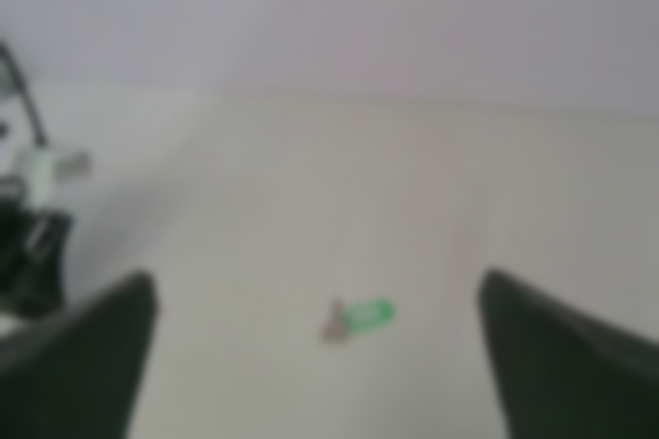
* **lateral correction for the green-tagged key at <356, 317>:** right: 0.034 m
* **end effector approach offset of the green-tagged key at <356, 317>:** 0.167 m
